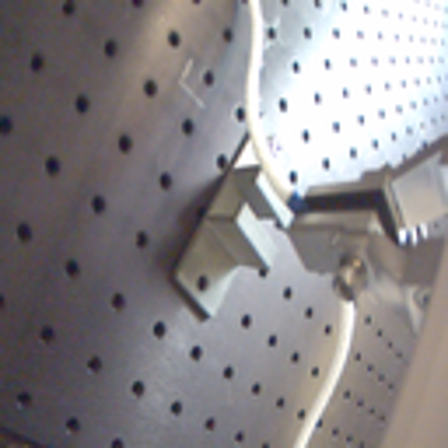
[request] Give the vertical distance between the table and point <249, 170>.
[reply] 18 millimetres
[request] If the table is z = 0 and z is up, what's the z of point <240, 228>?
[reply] 28 millimetres
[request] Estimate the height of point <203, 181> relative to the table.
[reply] 0 millimetres
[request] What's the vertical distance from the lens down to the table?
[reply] 159 millimetres
